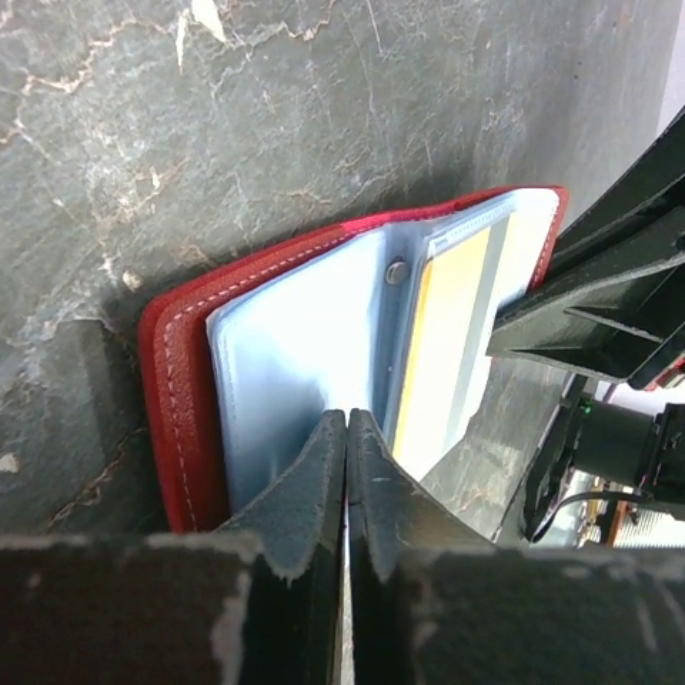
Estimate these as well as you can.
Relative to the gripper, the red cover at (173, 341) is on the left.
